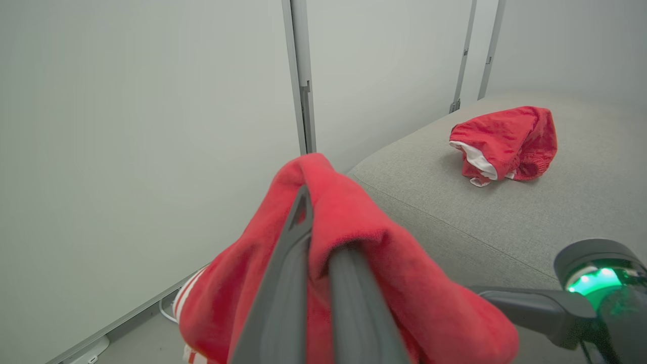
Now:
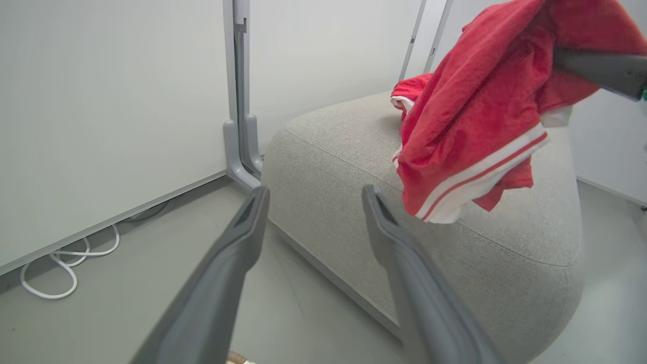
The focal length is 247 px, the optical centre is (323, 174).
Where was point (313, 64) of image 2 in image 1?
[368, 101]
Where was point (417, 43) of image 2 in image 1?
[470, 55]
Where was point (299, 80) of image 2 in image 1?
[357, 118]
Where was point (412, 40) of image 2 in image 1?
[465, 53]
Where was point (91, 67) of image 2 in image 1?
[204, 146]
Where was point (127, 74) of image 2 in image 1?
[227, 145]
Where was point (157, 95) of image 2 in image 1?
[248, 156]
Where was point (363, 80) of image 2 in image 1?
[417, 102]
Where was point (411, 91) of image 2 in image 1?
[469, 134]
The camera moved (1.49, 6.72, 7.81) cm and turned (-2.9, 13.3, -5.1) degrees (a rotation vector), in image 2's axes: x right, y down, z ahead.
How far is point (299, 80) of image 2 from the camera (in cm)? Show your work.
Match in image 1: (357, 118)
Lens distortion: small
Corrected for the turn = (357, 118) rotated by (2.9, -13.3, 5.1) degrees = (305, 106)
Shift in y = 106 - 80 = 26 px
Pixels from centre = 106 - 174 = -68 px
Depth = (focal length × move down - pixels from centre × move ahead) / shift = (247 × 6.72 - (-68) × 7.81) / 26 = (1659.84 - (-531.08)) / 26 = 2190.92 / 26 = 84.3 cm
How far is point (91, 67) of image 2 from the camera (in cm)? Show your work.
Match in image 1: (204, 146)
Lens distortion: too large to triangulate
Depth by eye ≈ 42.5 cm
